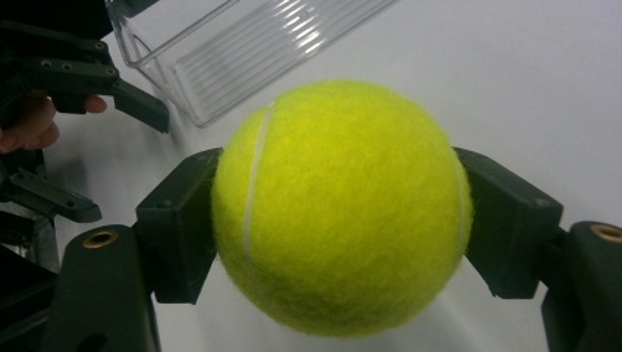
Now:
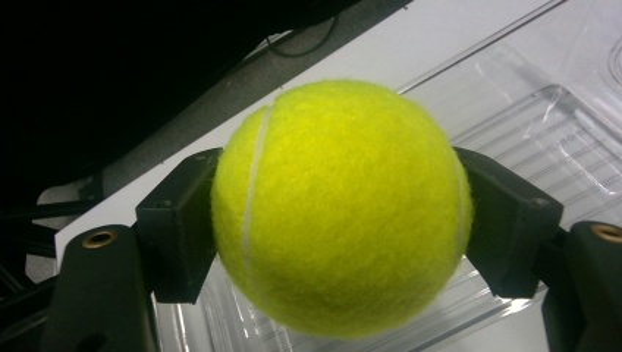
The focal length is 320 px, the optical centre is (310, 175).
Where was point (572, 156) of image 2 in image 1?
out of view
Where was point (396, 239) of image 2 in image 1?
moved
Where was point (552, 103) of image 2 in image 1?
out of view
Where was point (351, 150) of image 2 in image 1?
moved
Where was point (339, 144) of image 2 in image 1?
moved
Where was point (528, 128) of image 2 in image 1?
out of view
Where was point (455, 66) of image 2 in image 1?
out of view
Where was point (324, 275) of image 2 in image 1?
moved
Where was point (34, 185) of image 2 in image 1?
out of view
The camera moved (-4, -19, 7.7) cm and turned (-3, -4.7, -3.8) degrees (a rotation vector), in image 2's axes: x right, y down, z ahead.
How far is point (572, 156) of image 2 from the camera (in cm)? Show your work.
Same point in image 1: out of view, so can't triangulate
Estimated depth ≈ 18.2 cm
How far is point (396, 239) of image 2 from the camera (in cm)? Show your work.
Same point in image 1: it moved, so can't triangulate
Estimated depth ≈ 6.7 cm
